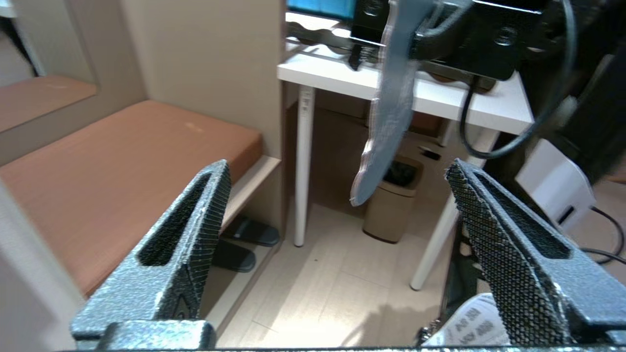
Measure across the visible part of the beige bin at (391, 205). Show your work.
Real size ≈ 34.8 cm
Opposite edges: (380, 239), (407, 157)
Apparent size = √((407 - 380)² + (239 - 157)²) = 86 px
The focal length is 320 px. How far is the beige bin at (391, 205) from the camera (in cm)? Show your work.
Depth = focal length × real size / apparent size = 320 × 34.8 / 86 = 129.5 cm
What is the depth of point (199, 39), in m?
0.851
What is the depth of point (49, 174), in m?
0.702
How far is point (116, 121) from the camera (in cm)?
90.0
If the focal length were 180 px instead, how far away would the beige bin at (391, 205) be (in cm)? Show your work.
Depth = focal length × real size / apparent size = 180 × 34.8 / 86 = 72.8 cm
